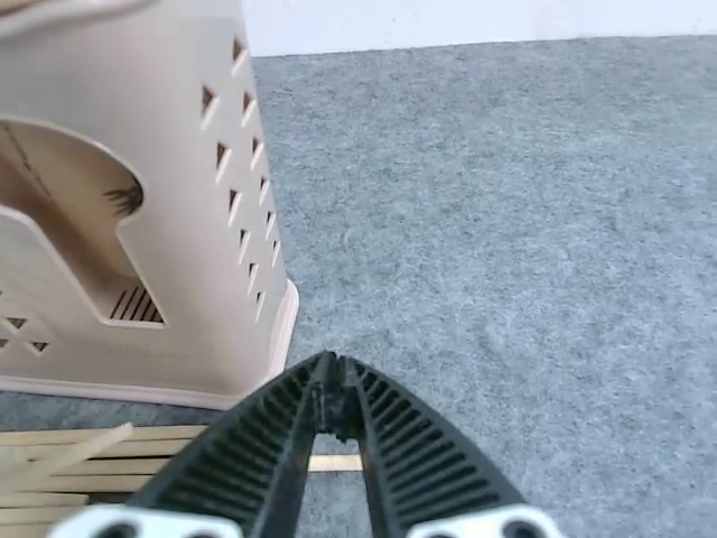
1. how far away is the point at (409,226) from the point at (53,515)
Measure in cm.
~20.0cm.
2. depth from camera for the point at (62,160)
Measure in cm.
~12.0cm.
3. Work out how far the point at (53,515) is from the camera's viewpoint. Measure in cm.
~17.6cm.
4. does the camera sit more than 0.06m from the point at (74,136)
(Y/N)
Y.
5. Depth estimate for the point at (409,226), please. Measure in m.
~0.278m.
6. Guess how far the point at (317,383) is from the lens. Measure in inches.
~4.5in.
